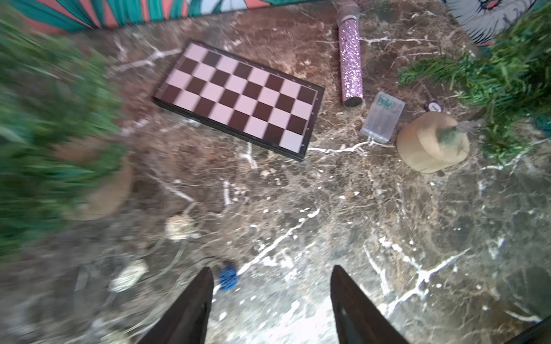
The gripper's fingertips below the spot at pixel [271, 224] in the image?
yes
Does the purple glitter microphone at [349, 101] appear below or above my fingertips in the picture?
above
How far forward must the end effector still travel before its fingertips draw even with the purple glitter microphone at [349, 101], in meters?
0.326 meters
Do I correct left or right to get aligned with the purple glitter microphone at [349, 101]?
right
